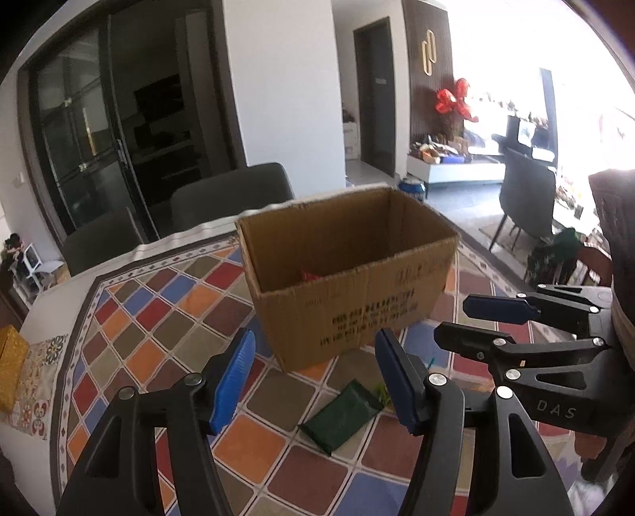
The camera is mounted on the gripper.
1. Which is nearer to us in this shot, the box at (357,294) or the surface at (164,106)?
the box at (357,294)
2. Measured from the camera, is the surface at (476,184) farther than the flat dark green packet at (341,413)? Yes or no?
yes
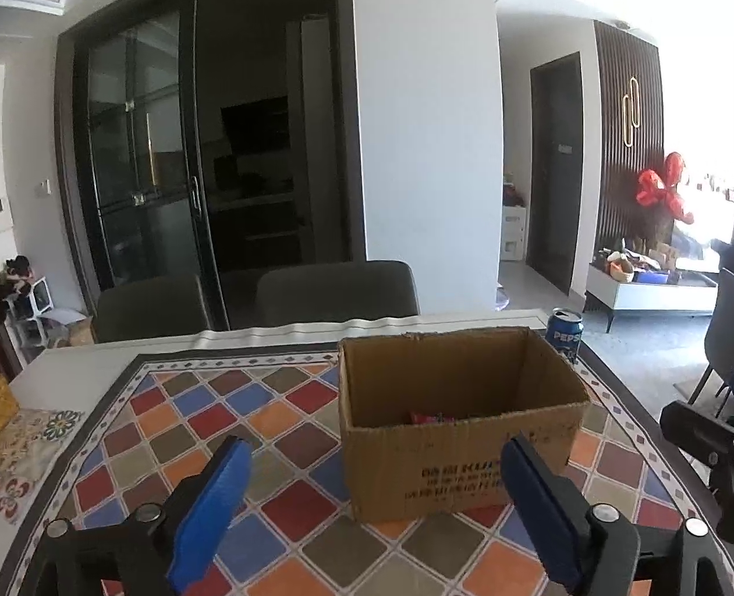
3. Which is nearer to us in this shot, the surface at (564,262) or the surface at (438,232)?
the surface at (438,232)
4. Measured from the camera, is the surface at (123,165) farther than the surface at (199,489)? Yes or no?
yes
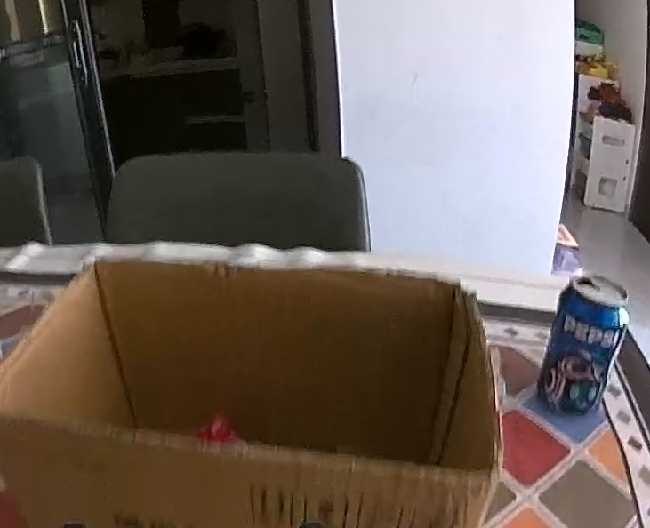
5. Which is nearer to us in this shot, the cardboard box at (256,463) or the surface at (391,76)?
the cardboard box at (256,463)
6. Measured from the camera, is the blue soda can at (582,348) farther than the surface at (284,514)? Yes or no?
yes
